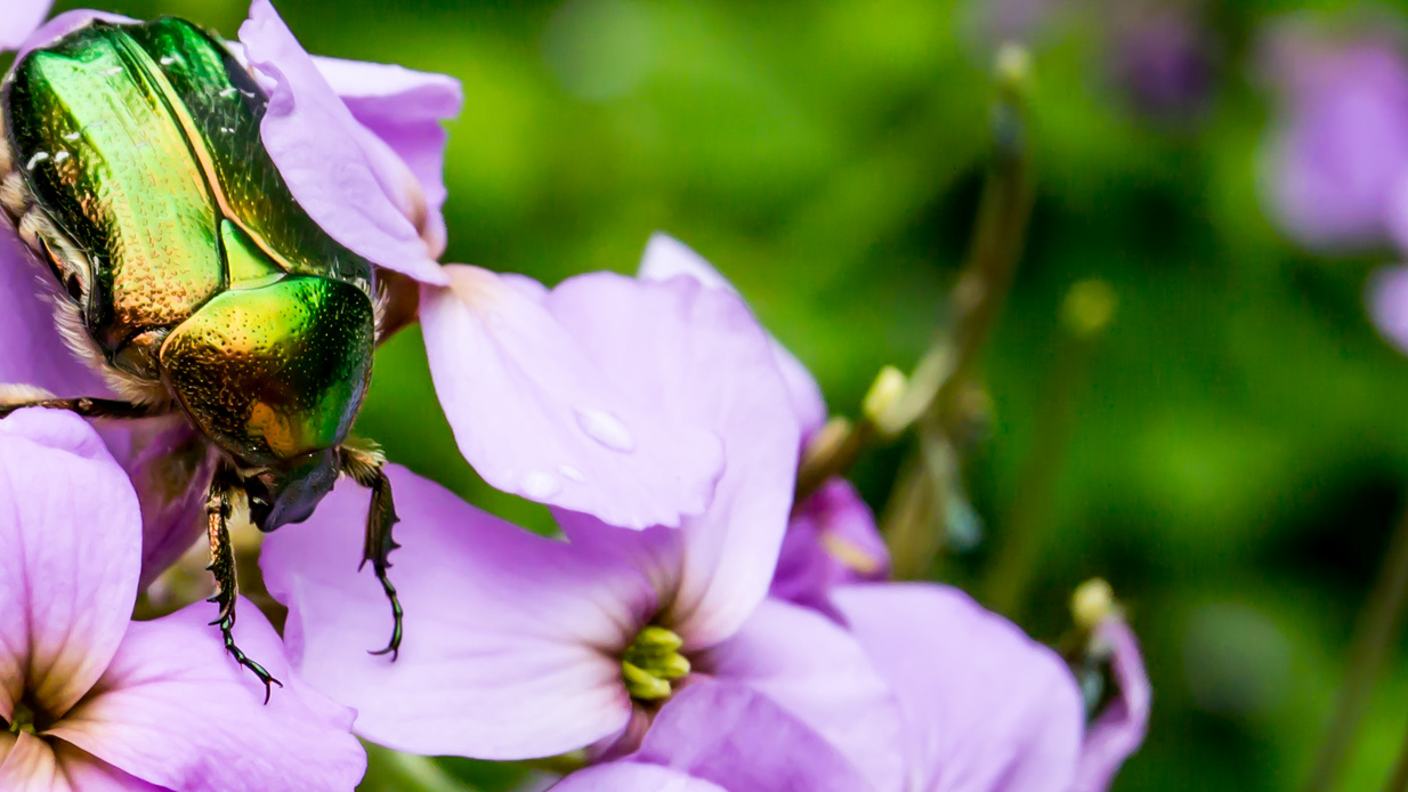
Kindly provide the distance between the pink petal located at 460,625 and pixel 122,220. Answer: 0.6 inches
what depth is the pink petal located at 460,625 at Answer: 3.3 inches
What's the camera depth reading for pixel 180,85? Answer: 3.4 inches
